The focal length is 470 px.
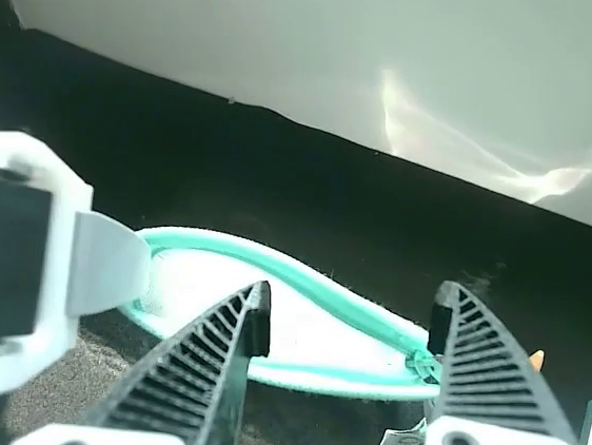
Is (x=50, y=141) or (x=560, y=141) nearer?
(x=560, y=141)

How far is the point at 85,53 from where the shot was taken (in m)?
0.624

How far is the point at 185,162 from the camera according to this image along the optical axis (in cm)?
49.9

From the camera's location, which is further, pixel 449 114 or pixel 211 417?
pixel 449 114

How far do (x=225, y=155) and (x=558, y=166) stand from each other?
31.9cm

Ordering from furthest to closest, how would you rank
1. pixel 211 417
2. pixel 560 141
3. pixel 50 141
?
pixel 50 141 → pixel 560 141 → pixel 211 417

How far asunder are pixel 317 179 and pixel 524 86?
203 millimetres

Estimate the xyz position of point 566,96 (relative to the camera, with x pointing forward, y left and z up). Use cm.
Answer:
(35.6, -20.5, 9.6)

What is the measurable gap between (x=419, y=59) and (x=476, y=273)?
189 mm

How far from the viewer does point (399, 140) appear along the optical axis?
0.481m

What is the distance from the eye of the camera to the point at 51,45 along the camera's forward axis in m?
0.638

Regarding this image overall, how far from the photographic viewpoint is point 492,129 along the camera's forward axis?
41.4cm

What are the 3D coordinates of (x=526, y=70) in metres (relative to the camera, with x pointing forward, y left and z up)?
(0.356, -0.174, 0.115)

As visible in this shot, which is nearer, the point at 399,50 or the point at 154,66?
the point at 399,50

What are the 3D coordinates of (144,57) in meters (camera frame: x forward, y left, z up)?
(0.584, 0.183, 0.200)

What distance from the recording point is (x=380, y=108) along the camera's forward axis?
0.461 meters

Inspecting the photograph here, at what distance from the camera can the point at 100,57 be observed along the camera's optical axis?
61.9cm

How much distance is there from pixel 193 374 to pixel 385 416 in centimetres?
27.4

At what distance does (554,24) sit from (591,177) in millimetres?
146

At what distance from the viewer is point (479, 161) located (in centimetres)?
45.0

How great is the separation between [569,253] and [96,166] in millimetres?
466

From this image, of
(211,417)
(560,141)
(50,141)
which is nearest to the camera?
(211,417)

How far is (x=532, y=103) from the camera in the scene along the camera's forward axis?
375 millimetres
